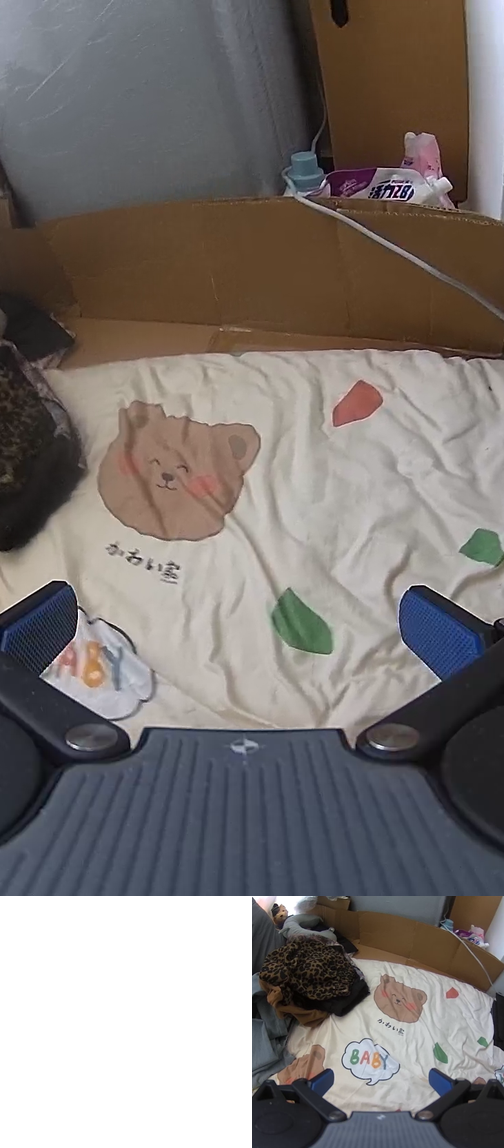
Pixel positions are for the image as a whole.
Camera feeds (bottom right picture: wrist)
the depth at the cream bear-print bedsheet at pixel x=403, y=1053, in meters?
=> 0.48 m
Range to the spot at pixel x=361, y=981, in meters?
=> 0.56 m
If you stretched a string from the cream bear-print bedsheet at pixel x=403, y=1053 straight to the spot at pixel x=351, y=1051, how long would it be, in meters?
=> 0.17 m
